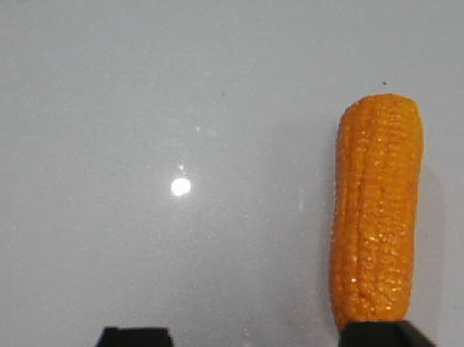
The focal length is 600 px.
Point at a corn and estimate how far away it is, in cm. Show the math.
Pixel: (380, 130)
Edge pixels: (335, 210), (414, 215)
Size in the image = sqrt((414 - 335)^2 + (215 - 210)^2) = 79 px
True size: about 3.7 cm
Depth = focal length * true size / size in the image = 600 * 3.7 / 79 = 28.1 cm
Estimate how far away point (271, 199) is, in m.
0.337
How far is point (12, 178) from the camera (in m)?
0.365
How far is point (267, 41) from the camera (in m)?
0.393
